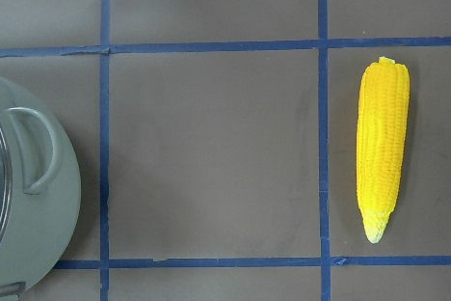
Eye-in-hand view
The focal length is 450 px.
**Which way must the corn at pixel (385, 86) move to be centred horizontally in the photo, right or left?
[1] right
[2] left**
[2]

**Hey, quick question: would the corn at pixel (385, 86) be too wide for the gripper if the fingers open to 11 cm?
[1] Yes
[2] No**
[2]

